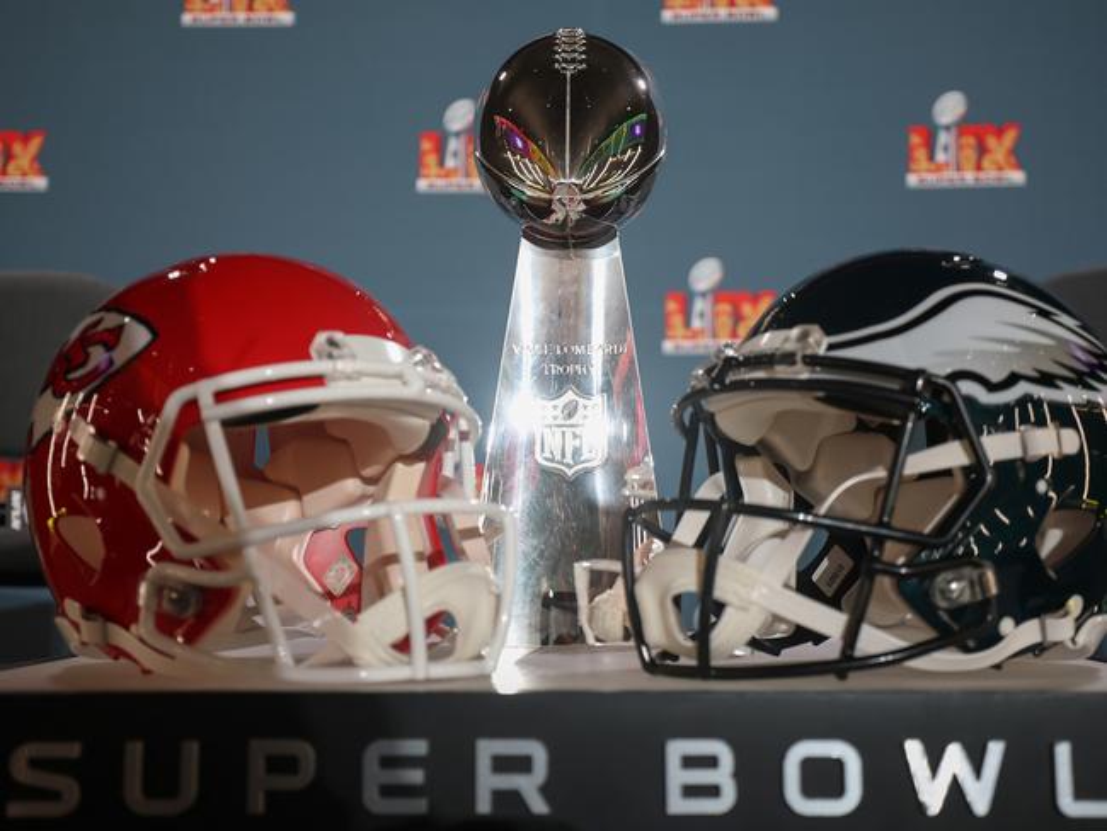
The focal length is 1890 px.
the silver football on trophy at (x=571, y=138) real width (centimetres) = 18.3
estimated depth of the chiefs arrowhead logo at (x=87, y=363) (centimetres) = 136.8
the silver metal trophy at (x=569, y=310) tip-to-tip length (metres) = 0.522
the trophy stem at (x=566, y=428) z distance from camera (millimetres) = 1607
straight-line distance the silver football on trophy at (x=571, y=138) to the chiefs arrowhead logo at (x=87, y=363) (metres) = 0.452
